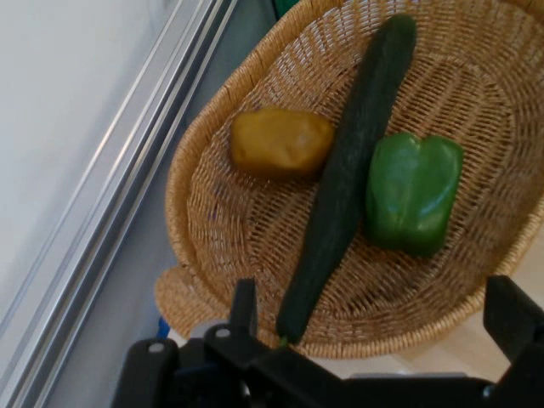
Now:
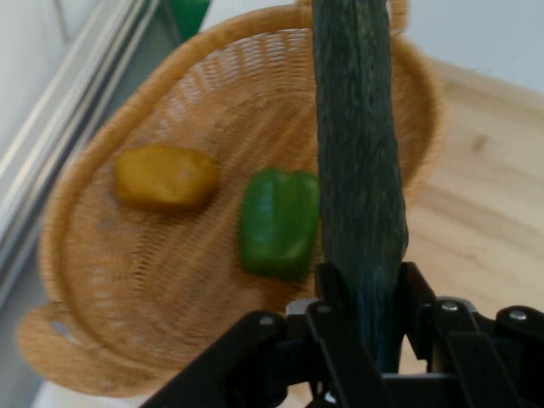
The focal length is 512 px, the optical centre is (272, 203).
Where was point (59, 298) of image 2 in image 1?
[187, 261]
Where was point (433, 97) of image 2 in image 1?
out of view
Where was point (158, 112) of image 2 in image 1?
[271, 75]
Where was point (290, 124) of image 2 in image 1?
[409, 87]
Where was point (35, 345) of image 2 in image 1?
[176, 307]
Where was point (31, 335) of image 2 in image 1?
[171, 297]
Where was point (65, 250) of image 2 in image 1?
[186, 214]
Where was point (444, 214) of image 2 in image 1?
out of view
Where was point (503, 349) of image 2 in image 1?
out of view
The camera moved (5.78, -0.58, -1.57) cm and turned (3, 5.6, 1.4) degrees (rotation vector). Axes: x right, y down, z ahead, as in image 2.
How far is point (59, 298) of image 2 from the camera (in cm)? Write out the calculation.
In image 1: (187, 261)
Lens distortion: small
With the camera's turn undone = (187, 261) rotated by (-3, -5.6, -1.4) degrees = (136, 293)
Shift in x = 136 − 59 = 77 px
Pixels from centre = 136 − 272 = -136 px
Depth = (focal length × move right − pixels from centre × move ahead) / shift = (512 × 5.78 − (-136) × (-1.57)) / 77 = (2959.36 − 213.52) / 77 = 2745.84 / 77 = 35.7 cm
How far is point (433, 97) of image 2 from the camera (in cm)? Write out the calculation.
In image 1: out of view, so can't triangulate
Estimated depth ≈ 40.7 cm
